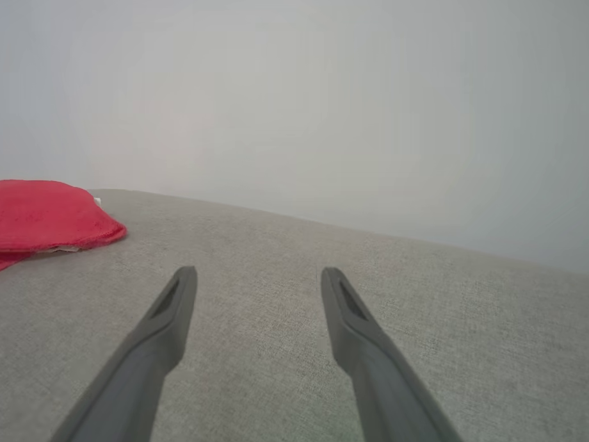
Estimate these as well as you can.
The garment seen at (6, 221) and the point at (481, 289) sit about 45.9 centimetres from each other.
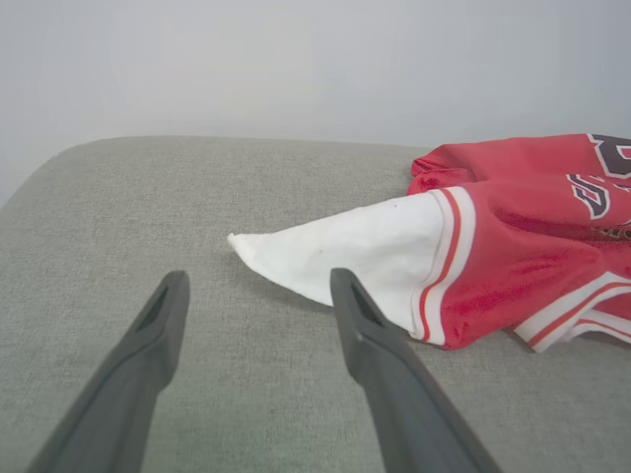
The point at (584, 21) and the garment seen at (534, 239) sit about 49.9 centimetres from each other.
